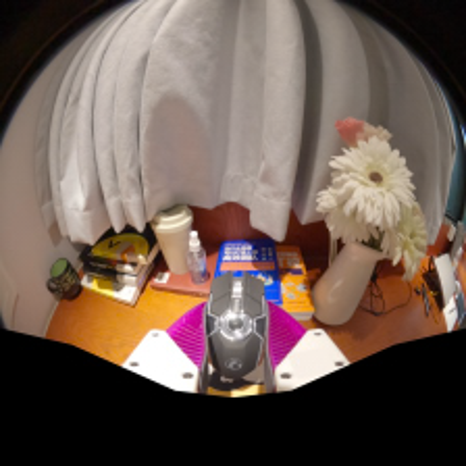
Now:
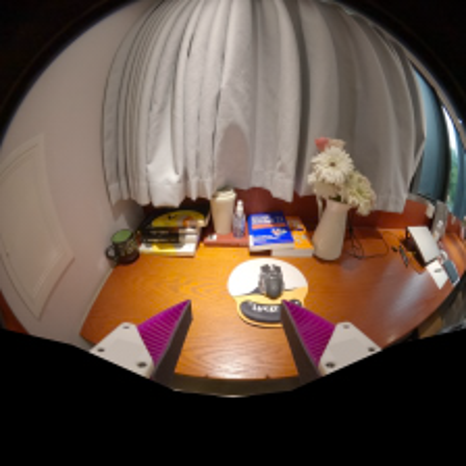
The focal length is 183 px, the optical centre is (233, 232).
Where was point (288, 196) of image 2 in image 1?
[276, 229]
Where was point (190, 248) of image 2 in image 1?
[129, 294]
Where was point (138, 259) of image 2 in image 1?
[80, 294]
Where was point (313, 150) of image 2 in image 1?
[330, 144]
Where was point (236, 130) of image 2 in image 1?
[178, 106]
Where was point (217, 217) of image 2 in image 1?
[166, 251]
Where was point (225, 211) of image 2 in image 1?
[175, 244]
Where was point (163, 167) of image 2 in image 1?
[73, 184]
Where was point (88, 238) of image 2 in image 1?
[26, 271]
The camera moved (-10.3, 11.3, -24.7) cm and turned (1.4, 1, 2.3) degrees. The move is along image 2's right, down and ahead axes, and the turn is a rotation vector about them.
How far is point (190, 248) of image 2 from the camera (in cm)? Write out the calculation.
Match in image 1: (129, 294)
Lens distortion: too large to triangulate
Depth ≈ 60.3 cm
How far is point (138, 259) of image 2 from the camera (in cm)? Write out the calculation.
Match in image 1: (80, 294)
Lens distortion: too large to triangulate
Depth ≈ 59.2 cm
